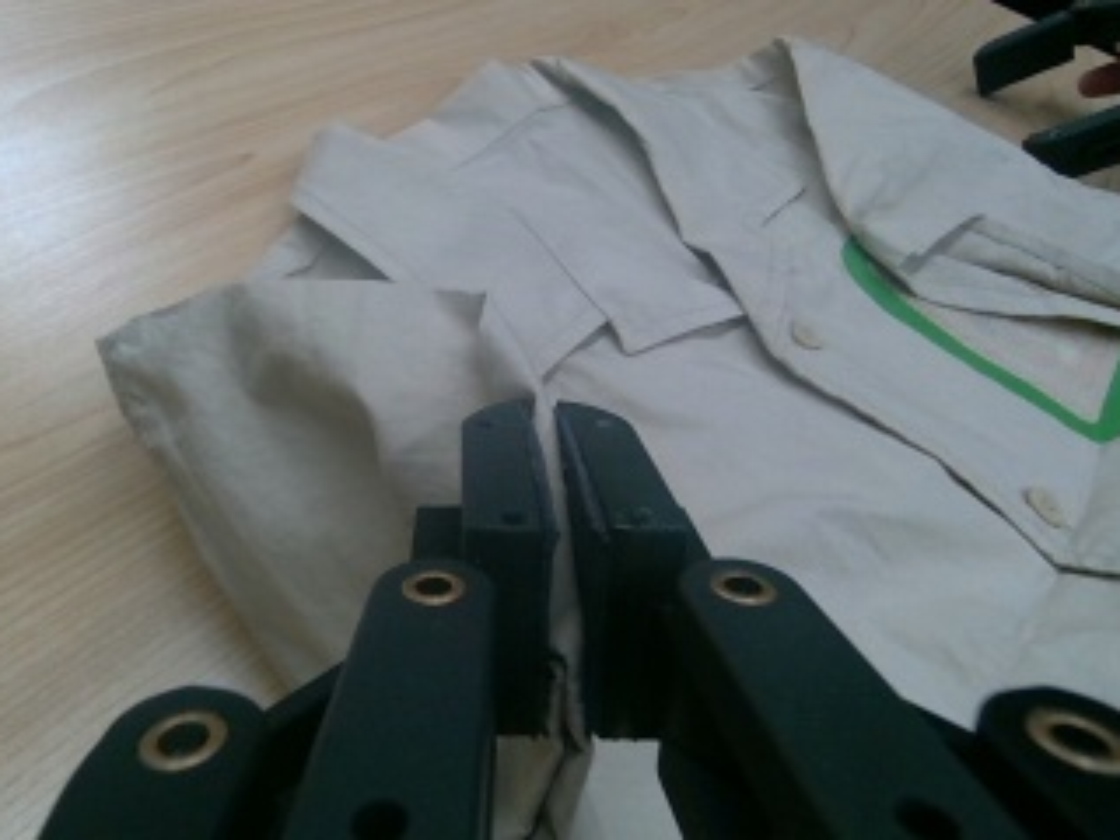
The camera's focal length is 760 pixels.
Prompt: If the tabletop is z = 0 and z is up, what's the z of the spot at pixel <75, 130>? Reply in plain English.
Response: The spot at pixel <75, 130> is 0.000 meters above the tabletop.

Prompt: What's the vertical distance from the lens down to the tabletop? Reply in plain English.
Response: The lens's height over the tabletop is 0.146 meters.

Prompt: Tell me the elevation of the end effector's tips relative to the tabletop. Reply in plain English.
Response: To bring its tips level with the tabletop, the hand must descend 0.056 meters.

